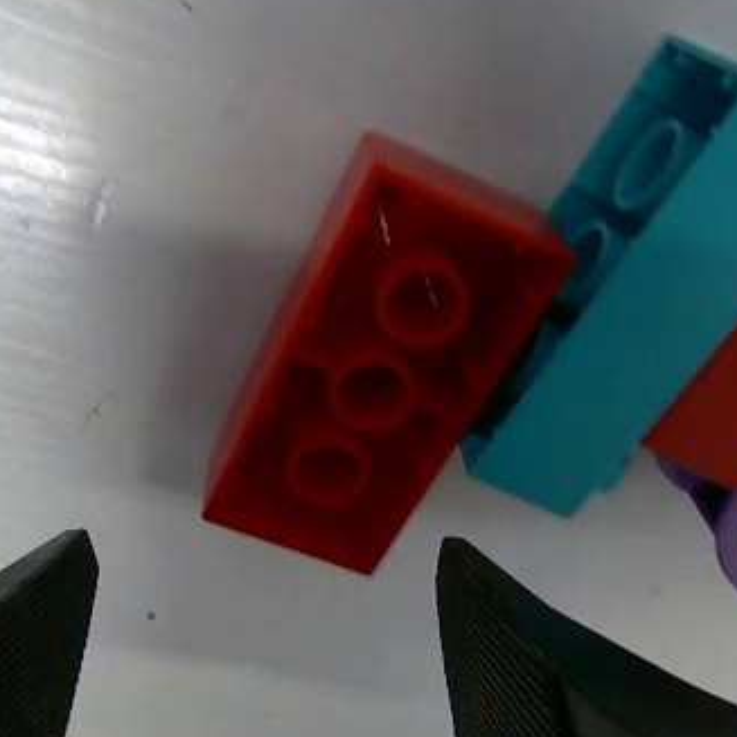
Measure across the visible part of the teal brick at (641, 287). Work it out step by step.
Physical size ≈ 3.0 cm
Edges: (554, 229), (722, 342)
Size in pixels = √((722 - 554)² + (342 - 229)²) = 202 px
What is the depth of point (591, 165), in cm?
13.3
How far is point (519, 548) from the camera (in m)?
0.18
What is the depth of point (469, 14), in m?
0.12
